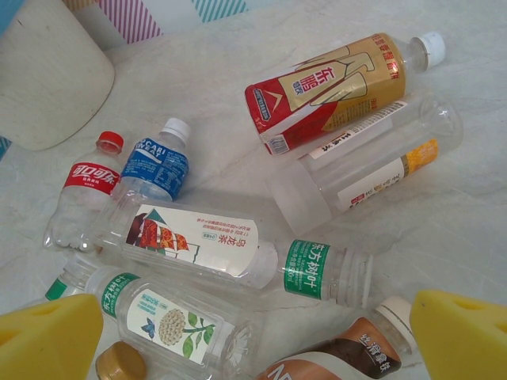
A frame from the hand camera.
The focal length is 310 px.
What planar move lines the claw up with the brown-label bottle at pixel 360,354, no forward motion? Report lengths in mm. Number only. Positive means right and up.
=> +66, -100
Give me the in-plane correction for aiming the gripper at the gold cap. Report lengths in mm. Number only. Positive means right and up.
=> -103, -157
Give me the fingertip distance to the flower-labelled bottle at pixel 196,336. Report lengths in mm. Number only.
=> 139
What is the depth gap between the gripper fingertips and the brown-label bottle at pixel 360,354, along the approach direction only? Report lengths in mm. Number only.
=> 58
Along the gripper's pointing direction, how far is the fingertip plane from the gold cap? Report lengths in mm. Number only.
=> 89
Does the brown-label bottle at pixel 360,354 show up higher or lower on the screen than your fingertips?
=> lower
